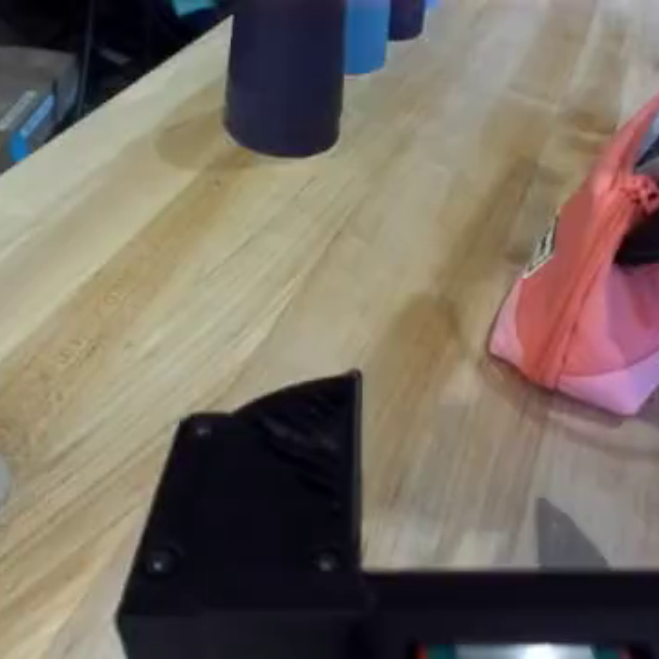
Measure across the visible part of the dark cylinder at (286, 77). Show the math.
True span ≈ 6.8 cm
Edge pixels: (230, 76), (343, 79)
Apparent span = √((343 - 230)² + (79 - 76)²) = 113 px
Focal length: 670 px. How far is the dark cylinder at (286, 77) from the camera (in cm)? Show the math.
Depth = focal length · true span / apparent span = 670 · 6.8 / 113 = 40.3 cm
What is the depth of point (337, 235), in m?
0.375
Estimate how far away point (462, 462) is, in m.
0.288
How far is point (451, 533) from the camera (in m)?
0.265
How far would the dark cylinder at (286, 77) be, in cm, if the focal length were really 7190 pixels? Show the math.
Depth = focal length · true span / apparent span = 7190 · 6.8 / 113 = 432.7 cm
